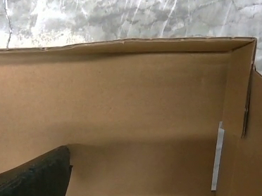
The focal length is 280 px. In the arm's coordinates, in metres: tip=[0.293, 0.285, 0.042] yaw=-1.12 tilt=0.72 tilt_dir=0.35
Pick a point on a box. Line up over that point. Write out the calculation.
Box: pixel (105, 93)
Going straight down, the gripper lands at: (148, 148)
Offset right in the image ≈ -0.023 m
Offset up in the image ≈ 0.032 m
Image right, in the arm's axes = (cos(yaw), sin(yaw)) = (cos(-1.12), sin(-1.12)) = (0.436, -0.900)
Image up, in the arm's axes = (-sin(yaw), cos(yaw)) = (0.900, 0.436)
Move = offset right * image right + offset up * image up = -0.023 * (0.436, -0.900) + 0.032 * (0.900, 0.436) = (0.019, 0.035) m
Goal = tip + move = (0.293, 0.285) + (0.019, 0.035) = (0.312, 0.320) m
Length of the move = sqrt(0.019^2 + 0.035^2) = 0.040 m
Lined up to begin with (within 0.02 m)? 0.040 >= 0.02, so no
